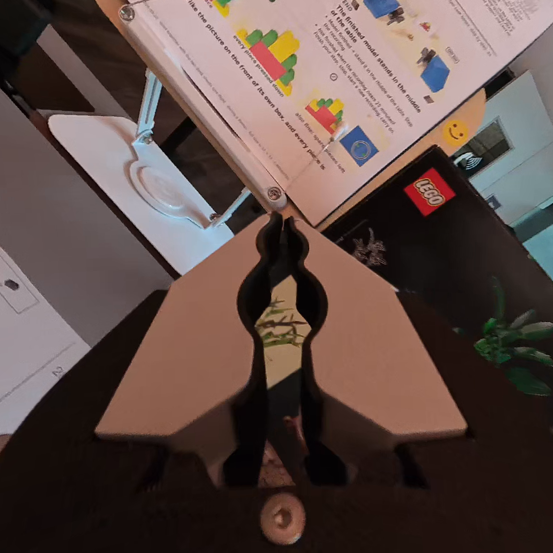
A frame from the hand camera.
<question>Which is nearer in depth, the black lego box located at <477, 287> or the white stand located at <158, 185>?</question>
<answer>The black lego box</answer>
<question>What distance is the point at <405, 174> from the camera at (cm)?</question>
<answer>26.7 cm</answer>
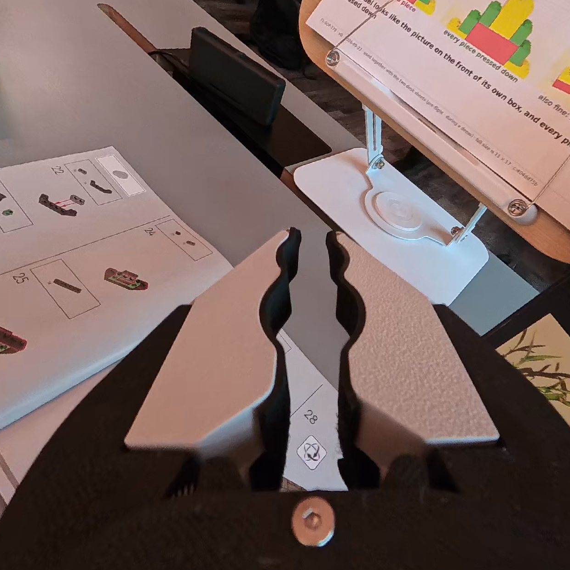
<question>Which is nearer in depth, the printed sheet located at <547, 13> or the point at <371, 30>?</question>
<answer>The printed sheet located at <547, 13></answer>
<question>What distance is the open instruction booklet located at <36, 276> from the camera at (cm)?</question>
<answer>26.4 cm</answer>
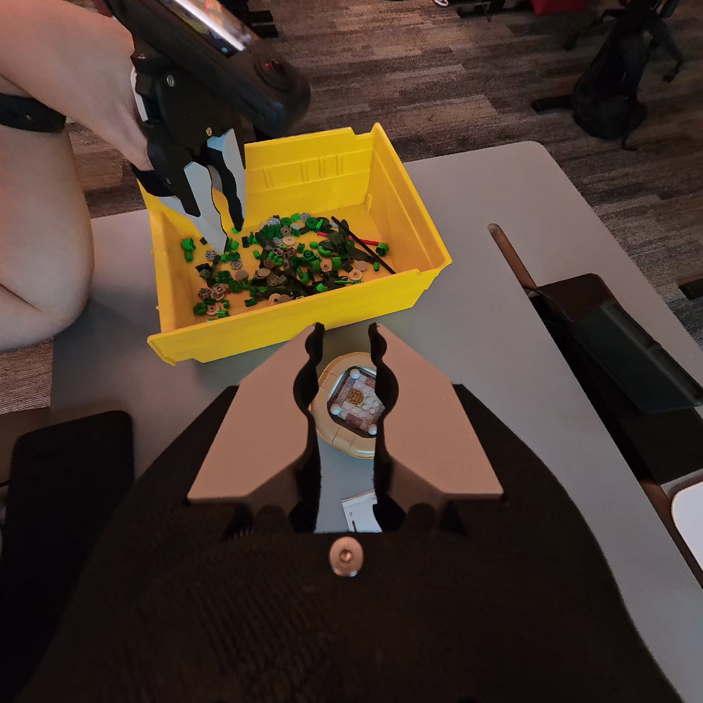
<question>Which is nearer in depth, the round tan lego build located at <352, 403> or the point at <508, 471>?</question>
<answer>The point at <508, 471></answer>
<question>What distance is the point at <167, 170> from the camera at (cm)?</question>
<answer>21.8 cm</answer>
